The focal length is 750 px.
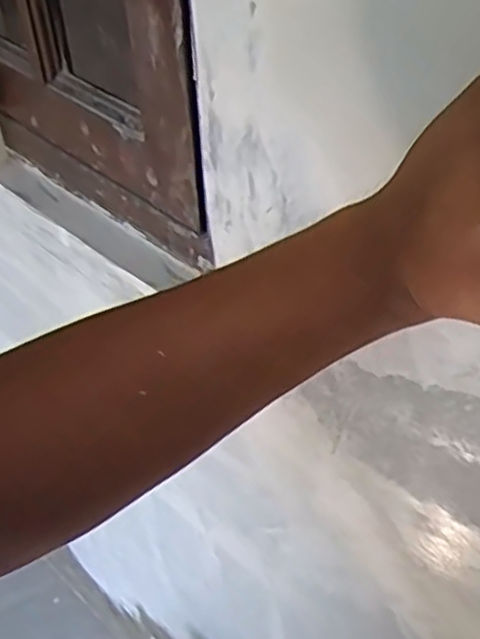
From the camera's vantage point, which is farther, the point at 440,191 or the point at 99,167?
the point at 99,167

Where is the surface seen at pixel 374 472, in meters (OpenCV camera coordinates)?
(0.089, 0.101, 0.488)

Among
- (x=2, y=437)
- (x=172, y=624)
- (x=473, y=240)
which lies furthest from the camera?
(x=172, y=624)

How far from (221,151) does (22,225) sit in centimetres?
31.1

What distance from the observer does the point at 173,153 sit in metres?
0.52

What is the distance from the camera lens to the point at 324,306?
11.55 inches

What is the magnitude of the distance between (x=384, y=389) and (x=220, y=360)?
0.526ft

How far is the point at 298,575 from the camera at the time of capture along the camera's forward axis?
2.217ft

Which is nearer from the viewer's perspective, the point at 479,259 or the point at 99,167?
the point at 479,259

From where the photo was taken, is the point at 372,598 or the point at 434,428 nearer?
the point at 434,428

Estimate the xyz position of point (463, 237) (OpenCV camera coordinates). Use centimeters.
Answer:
(7.7, -2.8, 25.3)

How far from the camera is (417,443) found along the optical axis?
43.1 cm

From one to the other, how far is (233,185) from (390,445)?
0.606 ft

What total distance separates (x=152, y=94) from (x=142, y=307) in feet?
0.77

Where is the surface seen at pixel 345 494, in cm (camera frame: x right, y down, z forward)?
(7.6, 12.5, 52.8)

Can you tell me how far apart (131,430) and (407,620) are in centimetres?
34.9

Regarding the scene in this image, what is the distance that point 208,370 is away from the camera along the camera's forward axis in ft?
0.99

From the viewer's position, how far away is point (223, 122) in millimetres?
412

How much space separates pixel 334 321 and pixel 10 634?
4.842 feet

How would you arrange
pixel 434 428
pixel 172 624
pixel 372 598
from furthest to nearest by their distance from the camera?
pixel 172 624 > pixel 372 598 > pixel 434 428

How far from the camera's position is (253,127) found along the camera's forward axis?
1.292 feet

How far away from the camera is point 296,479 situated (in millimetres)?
565

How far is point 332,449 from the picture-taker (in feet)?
1.67
